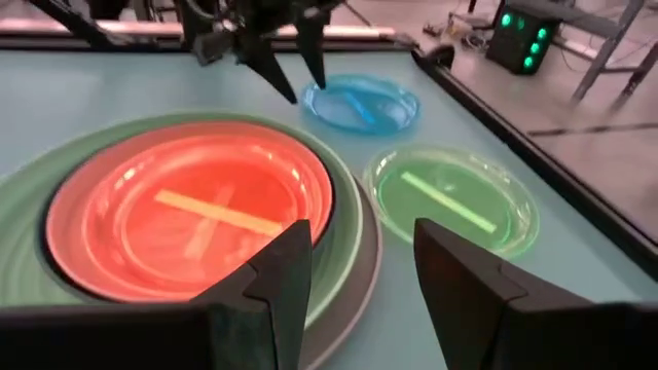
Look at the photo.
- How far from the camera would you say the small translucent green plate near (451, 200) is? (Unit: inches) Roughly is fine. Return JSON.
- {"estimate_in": 12}
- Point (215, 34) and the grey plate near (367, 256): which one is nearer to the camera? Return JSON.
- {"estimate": "grey plate near (367, 256)"}
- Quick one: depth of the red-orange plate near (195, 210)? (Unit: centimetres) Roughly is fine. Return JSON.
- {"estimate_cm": 24}
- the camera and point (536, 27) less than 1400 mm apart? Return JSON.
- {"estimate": false}
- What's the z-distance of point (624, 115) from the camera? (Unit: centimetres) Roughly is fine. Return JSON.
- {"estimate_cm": 263}
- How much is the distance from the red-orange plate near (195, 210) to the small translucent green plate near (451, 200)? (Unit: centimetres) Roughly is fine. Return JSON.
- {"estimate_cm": 22}
